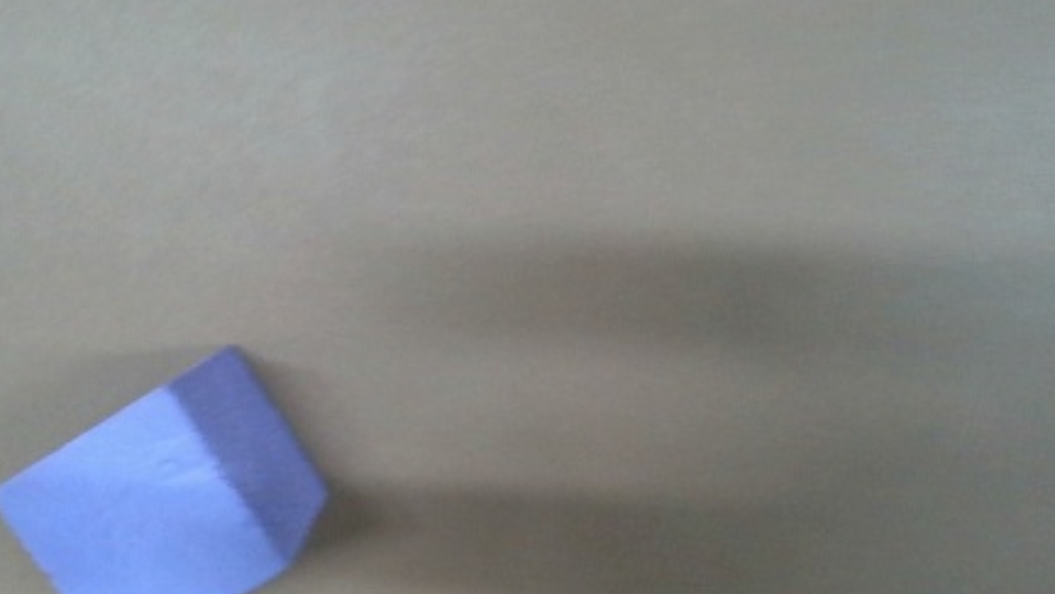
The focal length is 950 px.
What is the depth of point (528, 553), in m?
0.306
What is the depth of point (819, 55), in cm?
27.3
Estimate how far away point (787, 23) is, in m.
0.272
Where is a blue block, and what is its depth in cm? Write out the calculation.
Position in the image: (186, 497)
Edges: (52, 582), (292, 435)
Apparent span = √((292 − 52)² + (582 − 435)²) = 281 px
Actual span ≈ 7.9 cm
Distance = focal length × actual span ÷ apparent span = 950 × 7.9 ÷ 281 = 26.7 cm
